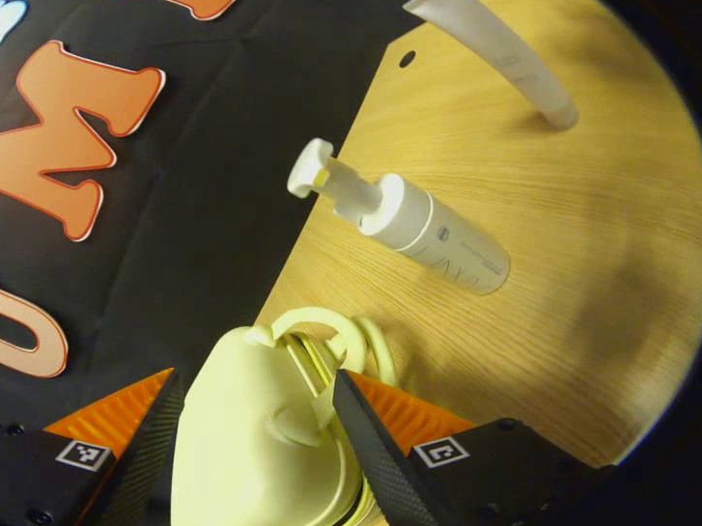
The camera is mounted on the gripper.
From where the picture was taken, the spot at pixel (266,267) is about 62.5 cm away.
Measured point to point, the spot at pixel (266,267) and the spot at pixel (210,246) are 13.1 cm apart.
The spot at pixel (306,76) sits 52.8 cm from the camera.
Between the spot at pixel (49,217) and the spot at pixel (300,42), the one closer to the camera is the spot at pixel (49,217).
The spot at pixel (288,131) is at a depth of 55.1 cm.
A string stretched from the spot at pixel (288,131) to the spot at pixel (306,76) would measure 14.9 cm.
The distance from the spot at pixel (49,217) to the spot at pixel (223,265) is 35.9 cm.
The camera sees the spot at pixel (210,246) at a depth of 54.0 cm.
